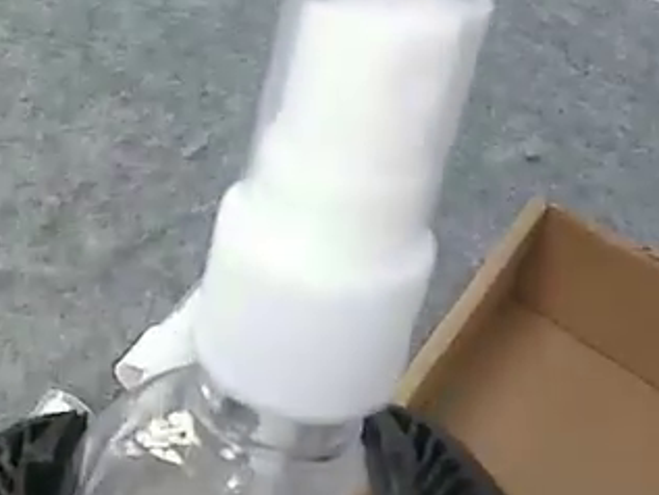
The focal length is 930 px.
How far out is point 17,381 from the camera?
1.058 ft

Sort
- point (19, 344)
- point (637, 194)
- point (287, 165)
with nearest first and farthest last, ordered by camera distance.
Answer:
point (287, 165) < point (19, 344) < point (637, 194)

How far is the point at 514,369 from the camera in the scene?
374 millimetres

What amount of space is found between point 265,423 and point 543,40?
0.42 meters

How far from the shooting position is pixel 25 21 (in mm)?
449

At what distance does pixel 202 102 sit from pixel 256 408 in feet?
1.10

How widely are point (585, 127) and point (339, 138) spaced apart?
0.40 meters

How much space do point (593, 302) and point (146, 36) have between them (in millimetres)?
242

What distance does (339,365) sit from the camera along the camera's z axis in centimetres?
10.8

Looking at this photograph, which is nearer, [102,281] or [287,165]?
[287,165]

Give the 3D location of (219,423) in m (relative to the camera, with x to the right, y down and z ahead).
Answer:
(-0.014, 0.022, 0.117)

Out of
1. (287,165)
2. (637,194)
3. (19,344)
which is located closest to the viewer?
(287,165)

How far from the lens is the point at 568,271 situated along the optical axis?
0.37 metres

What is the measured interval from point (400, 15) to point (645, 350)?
1.018ft

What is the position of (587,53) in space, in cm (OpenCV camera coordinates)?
(13.4, -10.1, 50.1)

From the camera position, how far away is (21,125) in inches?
16.13

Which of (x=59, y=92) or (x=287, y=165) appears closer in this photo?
(x=287, y=165)

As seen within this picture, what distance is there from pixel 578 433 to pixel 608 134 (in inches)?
6.80

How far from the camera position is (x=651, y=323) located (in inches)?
14.42

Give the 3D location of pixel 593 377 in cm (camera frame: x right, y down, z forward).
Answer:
(10.3, 5.1, 37.8)

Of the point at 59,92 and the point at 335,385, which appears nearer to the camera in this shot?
the point at 335,385

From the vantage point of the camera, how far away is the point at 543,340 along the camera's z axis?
1.255ft

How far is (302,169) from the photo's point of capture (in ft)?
0.33
